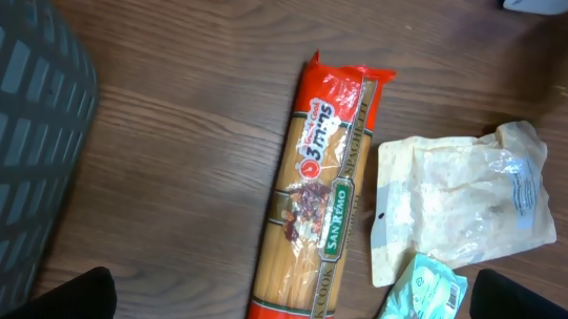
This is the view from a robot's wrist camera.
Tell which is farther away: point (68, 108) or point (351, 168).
point (351, 168)
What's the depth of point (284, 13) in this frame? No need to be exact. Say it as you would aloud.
thirty-six centimetres
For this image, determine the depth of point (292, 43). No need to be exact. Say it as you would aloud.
thirty-six centimetres
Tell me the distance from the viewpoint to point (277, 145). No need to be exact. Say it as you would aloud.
thirty-five centimetres
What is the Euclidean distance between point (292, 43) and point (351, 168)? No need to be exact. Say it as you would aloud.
fourteen centimetres
